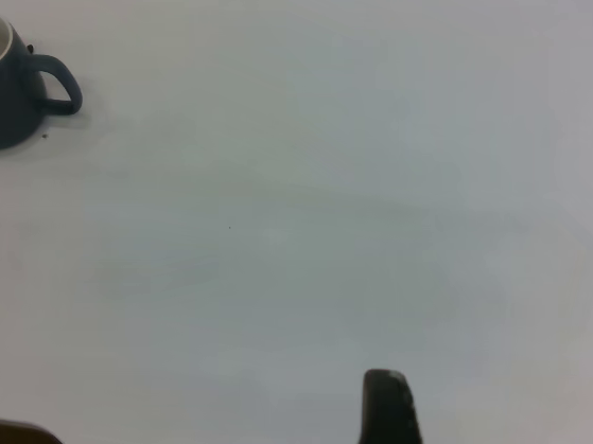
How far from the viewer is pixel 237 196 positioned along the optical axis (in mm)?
546

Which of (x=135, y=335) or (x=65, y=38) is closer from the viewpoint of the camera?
(x=135, y=335)

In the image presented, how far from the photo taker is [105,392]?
0.458 meters

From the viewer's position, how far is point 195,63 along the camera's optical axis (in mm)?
622

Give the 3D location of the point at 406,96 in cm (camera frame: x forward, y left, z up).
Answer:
(60.9, -10.3, 11.7)

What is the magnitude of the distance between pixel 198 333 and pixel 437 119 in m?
0.292

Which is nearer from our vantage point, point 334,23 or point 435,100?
point 435,100

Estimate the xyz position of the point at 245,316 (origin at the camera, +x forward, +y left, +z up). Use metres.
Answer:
(0.490, 0.039, -0.072)

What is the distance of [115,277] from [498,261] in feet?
1.000

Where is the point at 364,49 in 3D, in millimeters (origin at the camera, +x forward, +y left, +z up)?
(639, -66, 169)

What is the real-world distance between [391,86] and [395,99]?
1.5 centimetres

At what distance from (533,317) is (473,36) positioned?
298mm

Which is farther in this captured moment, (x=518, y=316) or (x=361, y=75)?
(x=361, y=75)

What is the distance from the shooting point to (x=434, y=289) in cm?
50.8

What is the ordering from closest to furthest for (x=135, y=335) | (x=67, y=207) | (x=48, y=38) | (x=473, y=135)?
1. (x=135, y=335)
2. (x=67, y=207)
3. (x=473, y=135)
4. (x=48, y=38)

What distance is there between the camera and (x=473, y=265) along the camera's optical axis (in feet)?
1.707

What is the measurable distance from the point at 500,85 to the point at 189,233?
32.5cm

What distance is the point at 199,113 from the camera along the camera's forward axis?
59.0 centimetres

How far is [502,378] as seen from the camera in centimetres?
47.4

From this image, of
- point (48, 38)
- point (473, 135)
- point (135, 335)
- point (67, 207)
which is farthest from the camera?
point (48, 38)

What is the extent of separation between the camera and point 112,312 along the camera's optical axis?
1.603 feet

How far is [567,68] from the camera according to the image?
0.634m

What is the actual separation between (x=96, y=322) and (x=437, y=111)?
35.2cm
